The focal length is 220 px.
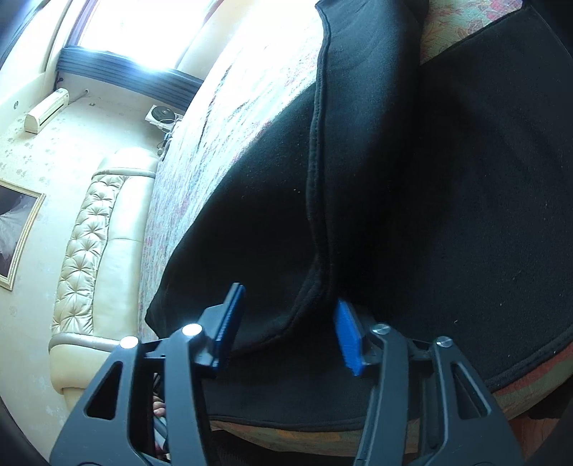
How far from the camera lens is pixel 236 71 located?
1.248 feet

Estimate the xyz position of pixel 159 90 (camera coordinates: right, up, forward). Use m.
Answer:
(-1.652, 1.841, 2.069)

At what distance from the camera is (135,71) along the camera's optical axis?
170.7 centimetres

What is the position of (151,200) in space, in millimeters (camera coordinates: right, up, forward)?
(-913, 213, 1278)

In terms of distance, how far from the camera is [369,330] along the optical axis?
2.78 inches

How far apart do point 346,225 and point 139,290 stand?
3.935 feet

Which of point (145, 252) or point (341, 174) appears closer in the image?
point (341, 174)

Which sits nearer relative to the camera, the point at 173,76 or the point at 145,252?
the point at 145,252

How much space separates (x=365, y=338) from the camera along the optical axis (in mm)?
68

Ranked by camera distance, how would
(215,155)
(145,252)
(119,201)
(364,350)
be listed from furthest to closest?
(119,201), (145,252), (215,155), (364,350)

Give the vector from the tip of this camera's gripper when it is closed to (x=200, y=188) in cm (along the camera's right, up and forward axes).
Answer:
(-13.1, 10.2, 17.9)

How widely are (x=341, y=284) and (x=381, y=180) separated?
2.00 inches

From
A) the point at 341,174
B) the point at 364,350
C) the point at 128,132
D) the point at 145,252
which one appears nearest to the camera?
the point at 364,350

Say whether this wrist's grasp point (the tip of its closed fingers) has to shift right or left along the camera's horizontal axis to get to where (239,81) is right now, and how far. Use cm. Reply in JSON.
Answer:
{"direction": "left", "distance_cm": 8.6}

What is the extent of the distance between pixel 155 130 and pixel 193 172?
2.508 m

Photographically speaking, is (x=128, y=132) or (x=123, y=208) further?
(x=128, y=132)

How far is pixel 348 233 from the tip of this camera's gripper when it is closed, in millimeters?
57

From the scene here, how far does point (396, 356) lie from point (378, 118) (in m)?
0.092

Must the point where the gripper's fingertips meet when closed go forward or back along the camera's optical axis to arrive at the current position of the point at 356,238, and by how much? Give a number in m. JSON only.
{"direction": "back", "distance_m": 0.034}

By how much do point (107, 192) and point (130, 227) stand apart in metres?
0.420

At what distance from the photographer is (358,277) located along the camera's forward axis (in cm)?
10.4

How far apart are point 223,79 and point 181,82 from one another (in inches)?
98.28

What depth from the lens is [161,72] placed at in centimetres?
188.1

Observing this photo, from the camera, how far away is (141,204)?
1250mm

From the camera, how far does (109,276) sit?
0.911 meters

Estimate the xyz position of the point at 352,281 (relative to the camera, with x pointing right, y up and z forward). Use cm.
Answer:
(3.2, -2.4, 10.3)

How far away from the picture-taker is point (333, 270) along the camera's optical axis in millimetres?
96
